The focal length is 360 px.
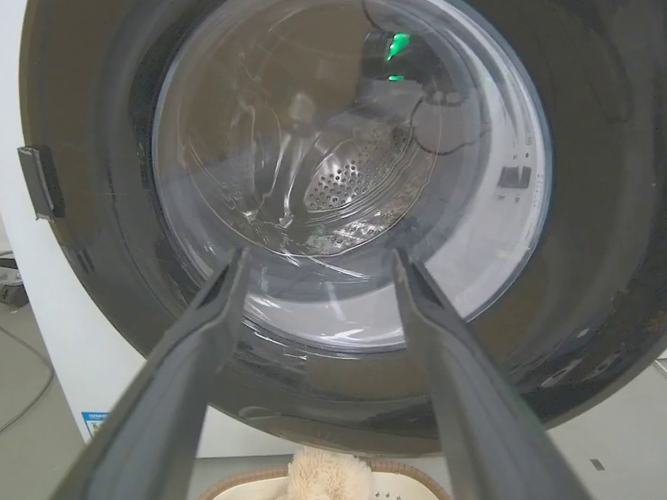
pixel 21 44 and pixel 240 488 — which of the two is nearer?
pixel 21 44

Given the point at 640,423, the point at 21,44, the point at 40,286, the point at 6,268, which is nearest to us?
the point at 21,44

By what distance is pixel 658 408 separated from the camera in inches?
28.63

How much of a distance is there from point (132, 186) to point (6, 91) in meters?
0.119

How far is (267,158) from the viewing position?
0.357 meters

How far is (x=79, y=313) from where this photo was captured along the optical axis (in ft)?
1.247

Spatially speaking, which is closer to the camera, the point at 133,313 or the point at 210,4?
the point at 210,4

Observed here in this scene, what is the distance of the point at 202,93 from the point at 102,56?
0.080 meters

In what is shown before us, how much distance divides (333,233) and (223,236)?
0.392ft

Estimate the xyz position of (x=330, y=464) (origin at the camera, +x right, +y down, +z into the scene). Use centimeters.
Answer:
(-0.4, 23.0, 38.6)

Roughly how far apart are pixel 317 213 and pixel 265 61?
158 mm

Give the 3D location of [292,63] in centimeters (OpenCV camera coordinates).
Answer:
(-3.7, -16.8, 31.3)

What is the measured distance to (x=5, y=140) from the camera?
284 millimetres

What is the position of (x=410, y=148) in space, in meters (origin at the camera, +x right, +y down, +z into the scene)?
(0.078, -0.104, 0.365)

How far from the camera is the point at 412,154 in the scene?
14.49 inches

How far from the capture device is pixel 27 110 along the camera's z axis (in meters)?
0.253

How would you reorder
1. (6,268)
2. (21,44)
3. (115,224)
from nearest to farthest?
(21,44) → (115,224) → (6,268)

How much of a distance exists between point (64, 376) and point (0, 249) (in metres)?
0.716

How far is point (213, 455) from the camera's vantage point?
0.531 meters

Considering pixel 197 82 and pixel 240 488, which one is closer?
pixel 197 82

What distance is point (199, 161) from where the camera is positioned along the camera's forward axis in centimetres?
33.8

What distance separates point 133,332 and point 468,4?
42.3 centimetres

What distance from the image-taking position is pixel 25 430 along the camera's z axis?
1.872ft
